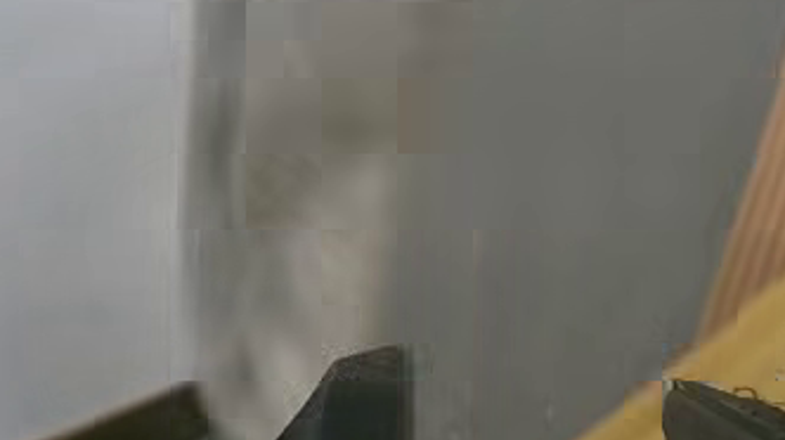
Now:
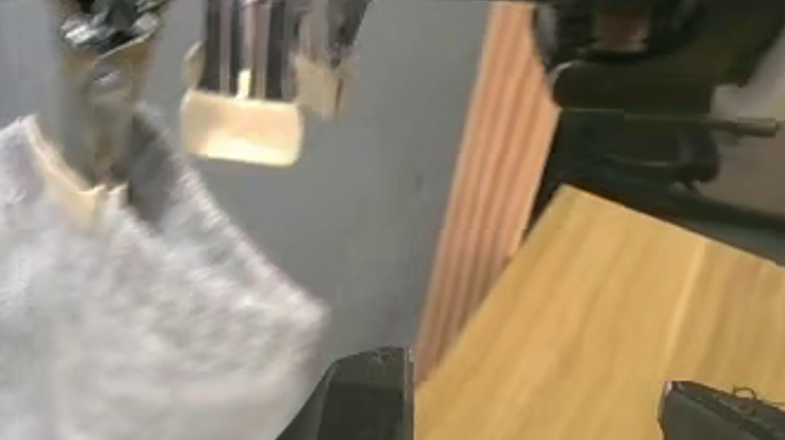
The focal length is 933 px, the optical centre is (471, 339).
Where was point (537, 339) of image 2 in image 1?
out of view
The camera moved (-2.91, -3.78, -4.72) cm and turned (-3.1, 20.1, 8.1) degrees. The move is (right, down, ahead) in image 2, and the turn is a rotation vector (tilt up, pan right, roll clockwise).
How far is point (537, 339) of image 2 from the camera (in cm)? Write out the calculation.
Match in image 1: out of view, so can't triangulate
Depth ~ 50.1 cm
